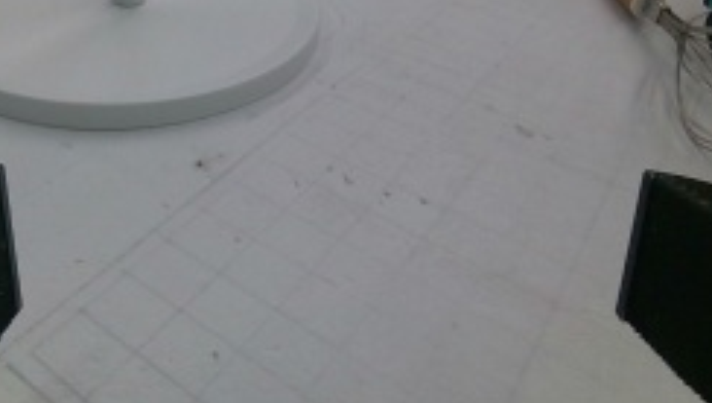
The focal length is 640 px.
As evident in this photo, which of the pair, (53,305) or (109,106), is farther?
(109,106)

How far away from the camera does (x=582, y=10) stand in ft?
1.360

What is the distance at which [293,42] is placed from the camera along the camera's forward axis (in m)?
0.312

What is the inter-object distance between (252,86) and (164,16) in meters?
0.077

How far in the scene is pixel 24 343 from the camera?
0.176 metres

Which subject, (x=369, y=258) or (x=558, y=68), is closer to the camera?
(x=369, y=258)

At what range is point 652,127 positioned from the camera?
12.55 inches

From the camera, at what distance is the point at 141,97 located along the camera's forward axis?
0.257 meters

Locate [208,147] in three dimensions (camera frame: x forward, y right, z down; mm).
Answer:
(257, -61, -22)

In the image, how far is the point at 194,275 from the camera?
0.677 ft

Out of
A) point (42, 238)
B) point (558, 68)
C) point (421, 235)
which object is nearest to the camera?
point (42, 238)

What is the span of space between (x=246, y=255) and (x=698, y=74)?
27.9cm

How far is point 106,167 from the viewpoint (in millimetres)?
238

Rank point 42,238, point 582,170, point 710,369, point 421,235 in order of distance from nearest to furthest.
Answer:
point 710,369, point 42,238, point 421,235, point 582,170

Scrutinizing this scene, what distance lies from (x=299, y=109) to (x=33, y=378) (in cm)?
16.3

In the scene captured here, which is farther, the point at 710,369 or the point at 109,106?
the point at 109,106

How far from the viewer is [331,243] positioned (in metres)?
0.228

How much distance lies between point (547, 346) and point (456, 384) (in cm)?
3.5

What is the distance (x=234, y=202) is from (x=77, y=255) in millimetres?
60

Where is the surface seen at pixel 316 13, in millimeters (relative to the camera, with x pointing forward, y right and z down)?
(340, -22, -103)

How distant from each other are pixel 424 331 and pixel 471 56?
0.617 feet

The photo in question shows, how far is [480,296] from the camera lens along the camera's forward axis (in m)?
0.221

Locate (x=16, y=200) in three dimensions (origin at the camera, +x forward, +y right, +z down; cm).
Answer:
(21.8, -12.5, 0.0)
